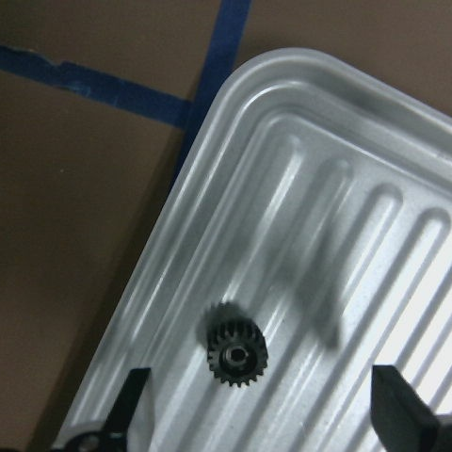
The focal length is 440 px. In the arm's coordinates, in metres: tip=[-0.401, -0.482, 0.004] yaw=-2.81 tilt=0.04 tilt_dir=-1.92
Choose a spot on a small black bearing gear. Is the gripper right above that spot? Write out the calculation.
Small black bearing gear: pixel (237, 352)
Spot straight below the gripper: (260, 383)
Gap right in the picture ~ -0.007 m
Gap up in the picture ~ 0.010 m
Picture right, in the arm's axes = (cos(yaw), sin(yaw)) = (cos(-2.81), sin(-2.81)) = (-0.946, -0.326)
Picture up, in the arm's axes = (-sin(yaw), cos(yaw)) = (0.326, -0.946)
Move = gap right * picture right + gap up * picture up = -0.007 * (-0.946, -0.326) + 0.010 * (0.326, -0.946) = (0.010, -0.007) m
Target = tip + move = (-0.401, -0.482) + (0.010, -0.007) = (-0.391, -0.489) m
Distance to move = sqrt(0.010**2 + (-0.007)**2) = 0.012 m
Lined up (within 0.02 m)? 0.012 < 0.02, so yes
